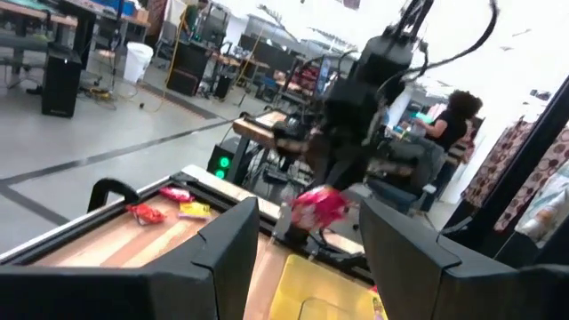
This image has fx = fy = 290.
Operator: pixel <338, 16> vs pixel <140, 183>, which is further away
Robot: Pixel <338, 16>
Operator: How far does the camera sit from pixel <128, 61> (m)? Roughly is fine.
Robot: Approx. 4.7m
Operator: Straight-line distance, pixel <140, 183> to pixel <505, 281> (m)? Roughly is fine.
Robot: Approx. 2.7m
Operator: How far away from the viewer does pixel <493, 126> sit (m)? Roughly is fine.
Robot: Approx. 3.9m
Operator: What depth would a depth sensor at the camera report for pixel <238, 44> (m)? Roughly is fine.
Robot: Approx. 5.3m
Operator: Is pixel <159, 118> less than 8m away from where the picture was taken? (Y/N)
Robot: Y
